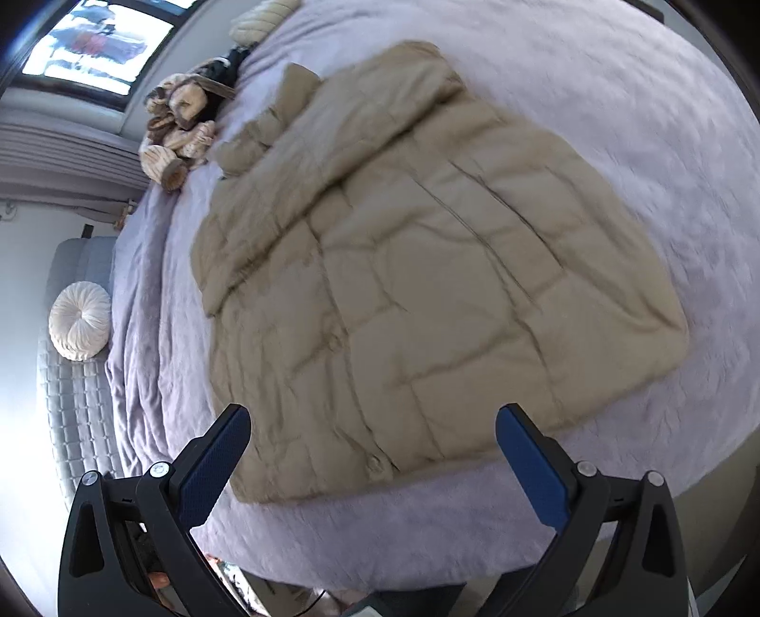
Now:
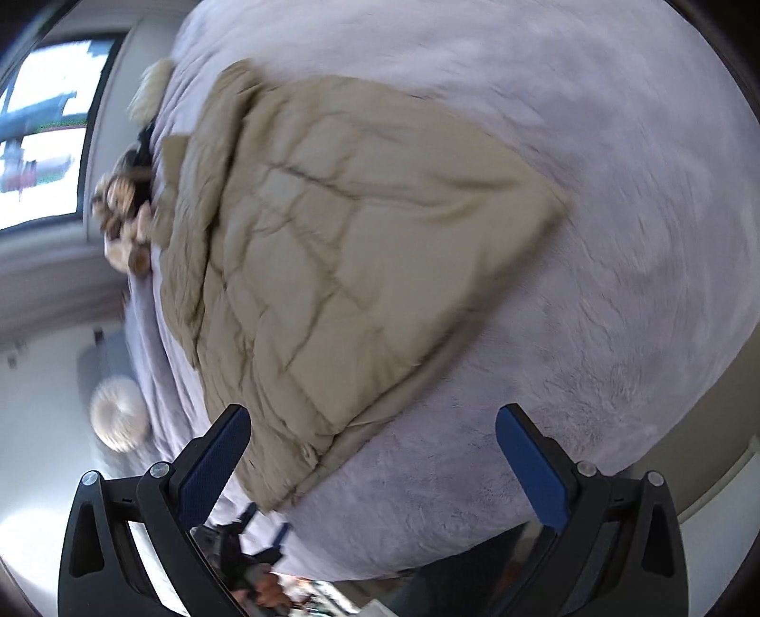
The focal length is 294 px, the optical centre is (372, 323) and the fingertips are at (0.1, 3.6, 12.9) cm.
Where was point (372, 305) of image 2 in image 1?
[554, 364]
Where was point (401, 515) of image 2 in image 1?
[453, 544]
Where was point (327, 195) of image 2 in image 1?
[541, 247]
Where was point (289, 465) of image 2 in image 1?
[342, 473]
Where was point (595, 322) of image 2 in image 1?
[667, 423]
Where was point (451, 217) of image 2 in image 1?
[639, 329]
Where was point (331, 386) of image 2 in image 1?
[461, 416]
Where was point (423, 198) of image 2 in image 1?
[627, 305]
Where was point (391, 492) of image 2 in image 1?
[459, 522]
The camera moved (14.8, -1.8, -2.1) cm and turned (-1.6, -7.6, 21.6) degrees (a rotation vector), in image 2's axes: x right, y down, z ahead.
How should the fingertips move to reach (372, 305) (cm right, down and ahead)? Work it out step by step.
Same point in image 1: (554, 364)
Lens distortion: too large to triangulate
Estimated depth ~ 18.2 cm
Right of the camera = (x - centre x) * depth / focal length = (372 - 372) * 18.2 / 294 = 0.0 cm
Down from the camera = (y - centre y) * depth / focal length = (305 - 323) * 18.2 / 294 = -1.1 cm
Offset = (right, down, depth) - fingertips = (0.0, -1.1, 18.2) - (0.1, 3.6, 12.9) = (-0.1, -4.7, 5.3) cm
Would the fingertips close on that exact spot? no
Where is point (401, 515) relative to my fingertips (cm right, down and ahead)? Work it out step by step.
Same point in image 1: (453, 544)
Lens distortion: too large to triangulate
Estimated depth ~ 22.4 cm
Right of the camera ~ 2.6 cm
Down from the camera ~ 17.4 cm
Offset = (right, down, depth) - fingertips = (2.6, 17.4, 22.4) - (0.1, 3.6, 12.9) = (2.5, 13.8, 9.5) cm
Would the fingertips close on that exact spot? no
